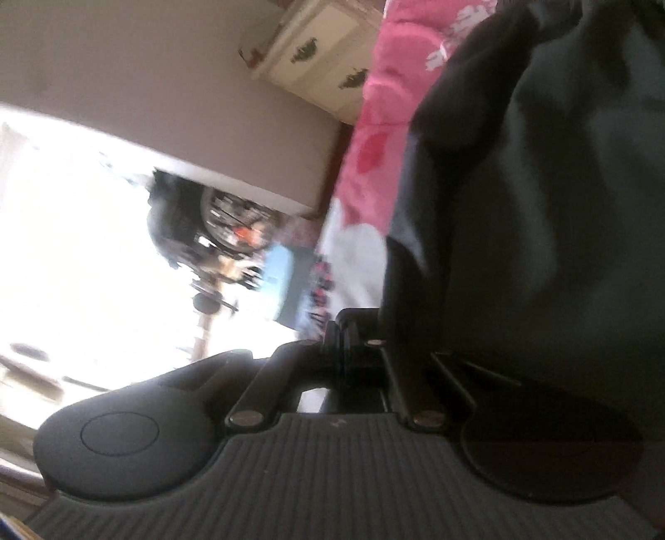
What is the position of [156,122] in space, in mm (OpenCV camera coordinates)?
(-673, -520, 900)

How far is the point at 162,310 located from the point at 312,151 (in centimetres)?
208.9

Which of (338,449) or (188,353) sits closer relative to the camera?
(338,449)

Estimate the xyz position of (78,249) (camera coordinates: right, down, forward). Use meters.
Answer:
(-2.233, -0.133, 1.936)

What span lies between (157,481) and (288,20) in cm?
120.2

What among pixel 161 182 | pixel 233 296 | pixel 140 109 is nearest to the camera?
pixel 140 109

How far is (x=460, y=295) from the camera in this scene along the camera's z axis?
6.05 inches

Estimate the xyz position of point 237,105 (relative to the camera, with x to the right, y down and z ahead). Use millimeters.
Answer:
(-405, -619, 1044)

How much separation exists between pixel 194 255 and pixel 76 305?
1.63 meters

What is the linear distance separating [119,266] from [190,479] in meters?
2.84

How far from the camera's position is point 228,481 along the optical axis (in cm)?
3.9

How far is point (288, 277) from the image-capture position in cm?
93.8

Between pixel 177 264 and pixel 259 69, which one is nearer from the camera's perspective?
pixel 259 69

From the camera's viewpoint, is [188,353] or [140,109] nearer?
[140,109]

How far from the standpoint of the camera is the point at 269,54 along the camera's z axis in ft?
2.78

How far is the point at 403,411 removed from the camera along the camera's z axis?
60 millimetres

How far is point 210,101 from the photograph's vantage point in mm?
989

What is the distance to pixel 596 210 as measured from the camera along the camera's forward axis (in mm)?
106

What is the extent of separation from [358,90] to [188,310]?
237.3cm

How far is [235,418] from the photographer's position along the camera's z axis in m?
0.06

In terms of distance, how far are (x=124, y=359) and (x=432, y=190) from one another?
301.5 cm

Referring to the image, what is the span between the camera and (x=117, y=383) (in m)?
1.86

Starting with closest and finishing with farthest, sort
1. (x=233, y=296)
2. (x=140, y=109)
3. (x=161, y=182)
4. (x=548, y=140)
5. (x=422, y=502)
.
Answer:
1. (x=422, y=502)
2. (x=548, y=140)
3. (x=140, y=109)
4. (x=161, y=182)
5. (x=233, y=296)
